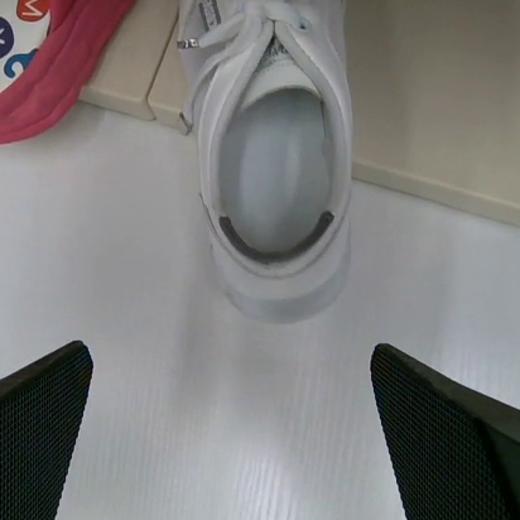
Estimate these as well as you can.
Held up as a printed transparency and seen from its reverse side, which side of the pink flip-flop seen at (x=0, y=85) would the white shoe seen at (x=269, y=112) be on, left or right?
Left.
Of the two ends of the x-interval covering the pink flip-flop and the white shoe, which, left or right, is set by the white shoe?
Right.
